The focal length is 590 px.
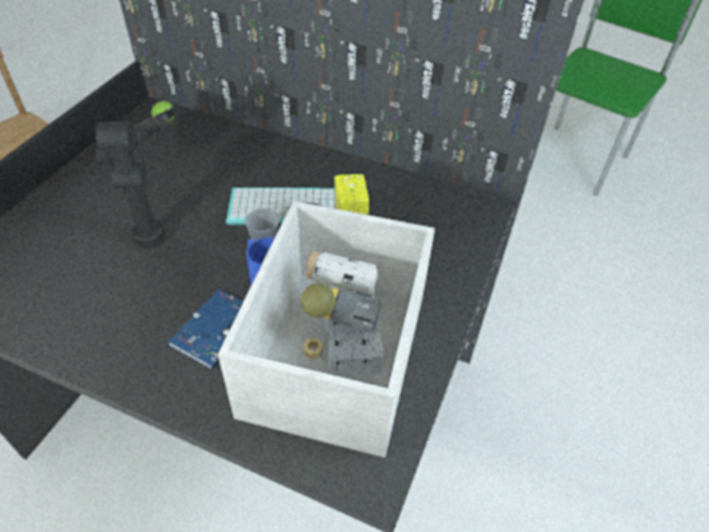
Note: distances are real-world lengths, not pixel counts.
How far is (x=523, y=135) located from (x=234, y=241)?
0.76m

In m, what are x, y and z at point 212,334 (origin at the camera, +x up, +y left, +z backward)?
(-0.147, 0.306, -1.267)

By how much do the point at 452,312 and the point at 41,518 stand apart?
140.5cm

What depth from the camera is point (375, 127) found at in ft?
5.34

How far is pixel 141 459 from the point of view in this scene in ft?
6.25

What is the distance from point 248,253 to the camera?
4.365 feet

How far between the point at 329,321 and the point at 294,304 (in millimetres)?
138

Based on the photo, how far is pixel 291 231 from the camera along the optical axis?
1237 millimetres

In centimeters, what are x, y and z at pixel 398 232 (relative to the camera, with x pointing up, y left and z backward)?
(6.8, -9.0, -122.4)

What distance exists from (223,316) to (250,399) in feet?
0.91

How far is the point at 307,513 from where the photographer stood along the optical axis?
1.81 metres

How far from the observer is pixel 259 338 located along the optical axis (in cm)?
116.3

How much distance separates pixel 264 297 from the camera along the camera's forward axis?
1.15 metres

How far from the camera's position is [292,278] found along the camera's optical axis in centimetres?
133.0

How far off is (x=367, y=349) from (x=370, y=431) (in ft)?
0.62

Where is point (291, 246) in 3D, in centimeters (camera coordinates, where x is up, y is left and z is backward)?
(4.2, 13.5, -126.1)

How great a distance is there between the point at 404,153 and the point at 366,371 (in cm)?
69.2

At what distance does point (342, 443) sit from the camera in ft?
3.63
